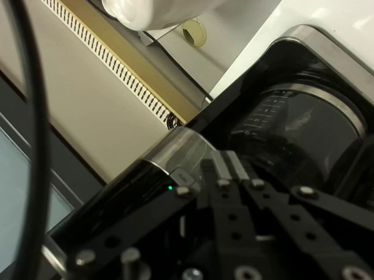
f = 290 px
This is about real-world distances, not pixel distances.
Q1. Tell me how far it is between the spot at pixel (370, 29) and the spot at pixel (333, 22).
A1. Looks like 3.6 cm.

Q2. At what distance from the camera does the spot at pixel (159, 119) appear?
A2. Estimated at 65.4 cm.

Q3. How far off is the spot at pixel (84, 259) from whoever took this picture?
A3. Roughly 8.2 cm from the viewpoint.

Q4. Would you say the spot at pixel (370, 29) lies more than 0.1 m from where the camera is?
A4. Yes.

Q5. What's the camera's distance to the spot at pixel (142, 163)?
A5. 20.6 cm, roughly.

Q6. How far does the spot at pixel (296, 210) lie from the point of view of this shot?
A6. Maybe 10.5 cm.

